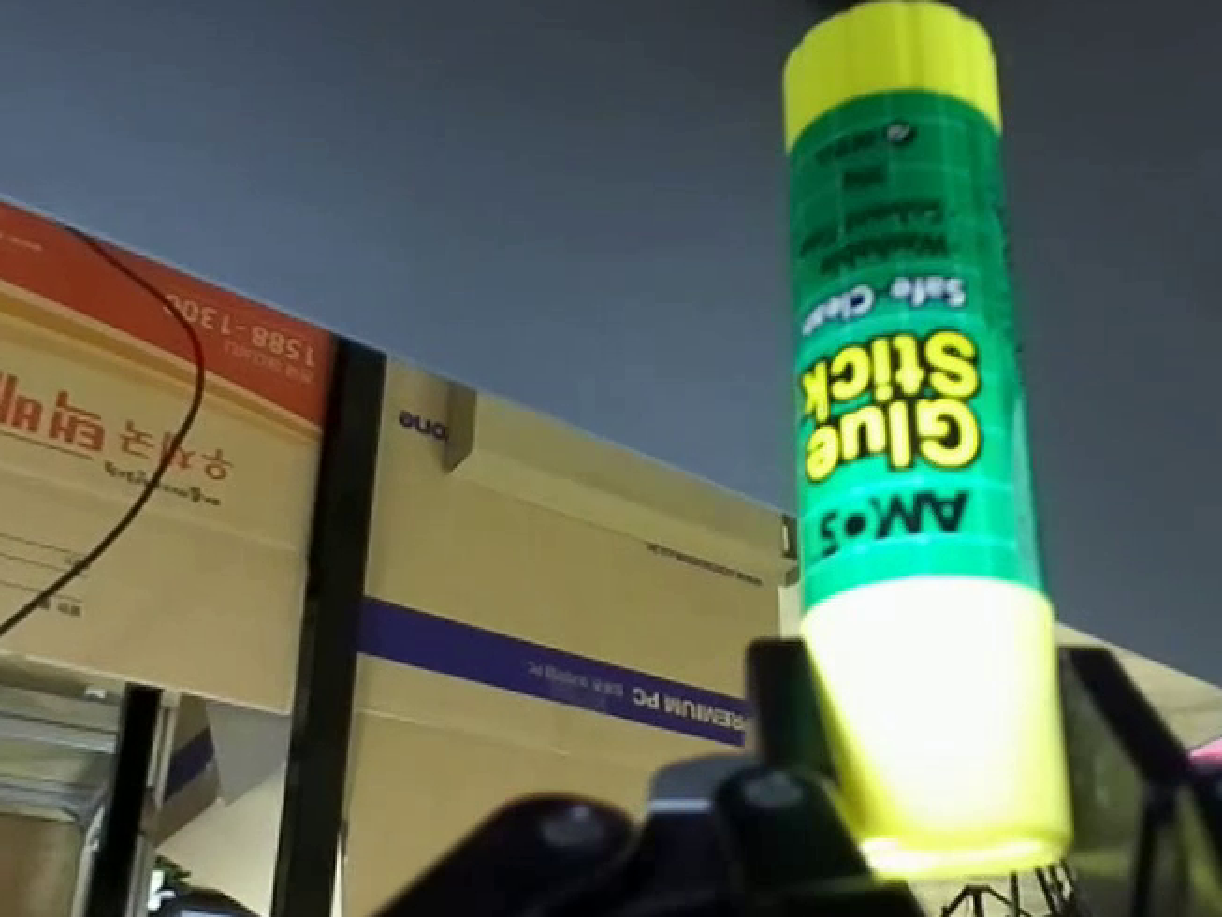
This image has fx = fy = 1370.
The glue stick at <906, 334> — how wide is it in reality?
About 3 centimetres across.
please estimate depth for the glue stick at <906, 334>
It's about 17 centimetres away.
